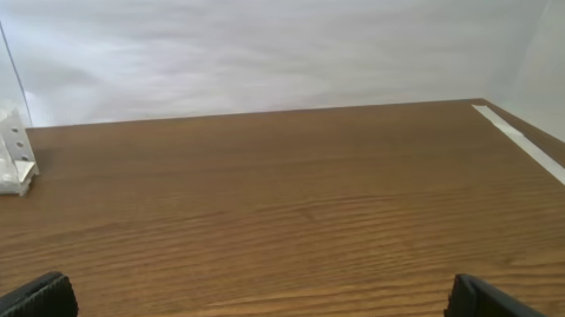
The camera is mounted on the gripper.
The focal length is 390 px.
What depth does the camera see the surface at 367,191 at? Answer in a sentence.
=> The camera sees the surface at 367,191 at a depth of 455 mm.
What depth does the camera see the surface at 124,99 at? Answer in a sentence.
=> The camera sees the surface at 124,99 at a depth of 581 mm.
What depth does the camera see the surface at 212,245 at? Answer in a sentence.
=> The camera sees the surface at 212,245 at a depth of 360 mm.
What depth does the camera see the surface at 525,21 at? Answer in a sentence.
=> The camera sees the surface at 525,21 at a depth of 689 mm.
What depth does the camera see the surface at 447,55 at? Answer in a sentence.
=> The camera sees the surface at 447,55 at a depth of 685 mm.
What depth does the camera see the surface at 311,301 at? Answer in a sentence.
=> The camera sees the surface at 311,301 at a depth of 310 mm.
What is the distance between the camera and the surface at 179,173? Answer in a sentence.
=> As far as I can tell, the surface at 179,173 is 469 mm from the camera.
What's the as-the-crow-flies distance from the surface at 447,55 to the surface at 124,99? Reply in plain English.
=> Straight-line distance, the surface at 447,55 to the surface at 124,99: 541 mm.
